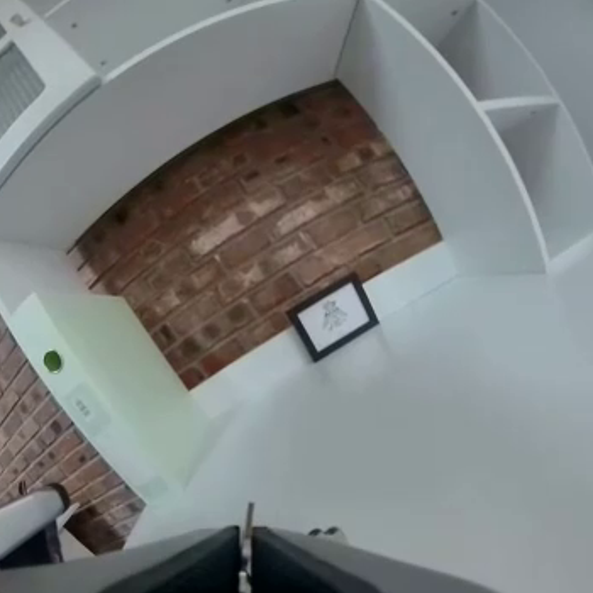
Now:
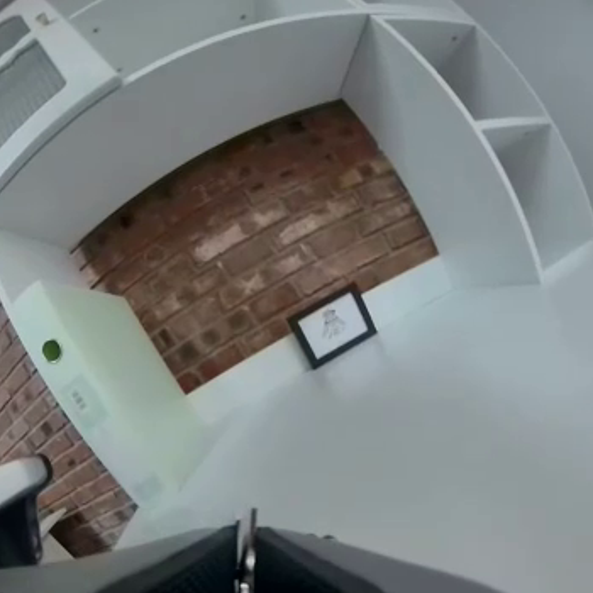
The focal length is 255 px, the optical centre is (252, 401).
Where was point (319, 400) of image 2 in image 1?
[321, 394]
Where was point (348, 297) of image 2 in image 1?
[348, 287]
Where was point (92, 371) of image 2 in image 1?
[93, 380]
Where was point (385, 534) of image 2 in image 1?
[373, 543]
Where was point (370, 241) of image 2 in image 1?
[371, 227]
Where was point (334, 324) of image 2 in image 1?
[335, 315]
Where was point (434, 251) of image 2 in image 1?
[438, 236]
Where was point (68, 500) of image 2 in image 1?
[81, 495]
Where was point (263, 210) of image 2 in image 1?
[259, 199]
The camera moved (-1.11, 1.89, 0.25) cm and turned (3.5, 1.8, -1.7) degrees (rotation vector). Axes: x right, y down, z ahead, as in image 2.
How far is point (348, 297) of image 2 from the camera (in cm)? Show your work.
Same point in image 1: (348, 287)
Lens distortion: too large to triangulate
Depth ~ 45.8 cm
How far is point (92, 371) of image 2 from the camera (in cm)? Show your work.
Same point in image 1: (93, 380)
Lens distortion: too large to triangulate
Depth ~ 27.1 cm
